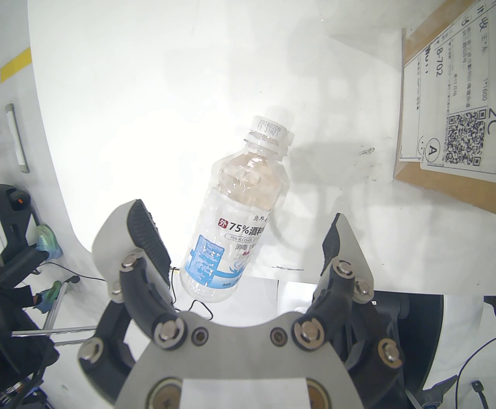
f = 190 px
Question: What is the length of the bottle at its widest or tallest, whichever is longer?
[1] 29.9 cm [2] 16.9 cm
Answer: [2] 16.9 cm

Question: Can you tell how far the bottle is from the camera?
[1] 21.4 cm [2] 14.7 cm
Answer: [2] 14.7 cm

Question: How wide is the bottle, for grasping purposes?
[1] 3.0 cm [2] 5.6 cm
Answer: [2] 5.6 cm

